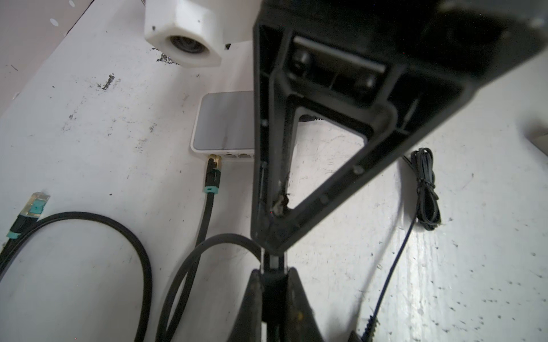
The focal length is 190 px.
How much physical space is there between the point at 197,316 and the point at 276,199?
0.459 ft

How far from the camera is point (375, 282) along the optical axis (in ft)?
0.486

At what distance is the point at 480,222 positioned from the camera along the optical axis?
154 mm

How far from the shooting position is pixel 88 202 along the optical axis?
0.669 ft

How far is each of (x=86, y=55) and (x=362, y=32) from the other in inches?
16.42

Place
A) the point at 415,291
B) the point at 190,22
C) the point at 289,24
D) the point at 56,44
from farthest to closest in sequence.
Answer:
the point at 56,44 → the point at 415,291 → the point at 190,22 → the point at 289,24

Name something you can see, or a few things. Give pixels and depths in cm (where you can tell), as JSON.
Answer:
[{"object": "loose plug", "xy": [30, 209]}, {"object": "black cable", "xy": [225, 236]}, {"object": "white switch", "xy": [222, 124], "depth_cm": 19.0}]

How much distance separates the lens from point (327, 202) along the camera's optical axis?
68 mm

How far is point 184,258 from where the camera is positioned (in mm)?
171

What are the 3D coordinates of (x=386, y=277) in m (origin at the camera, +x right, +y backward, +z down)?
(0.088, -0.149, 0.080)

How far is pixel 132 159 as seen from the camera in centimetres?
21.6

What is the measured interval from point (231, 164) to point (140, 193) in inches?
3.90

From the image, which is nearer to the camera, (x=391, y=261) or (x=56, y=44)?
(x=391, y=261)

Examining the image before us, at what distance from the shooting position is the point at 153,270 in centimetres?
17.1

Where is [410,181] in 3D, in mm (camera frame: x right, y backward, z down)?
(123, -172, 12)

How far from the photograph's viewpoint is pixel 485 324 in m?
0.132

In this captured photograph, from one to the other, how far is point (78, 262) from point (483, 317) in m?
0.334

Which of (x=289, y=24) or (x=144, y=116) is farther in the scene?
(x=144, y=116)
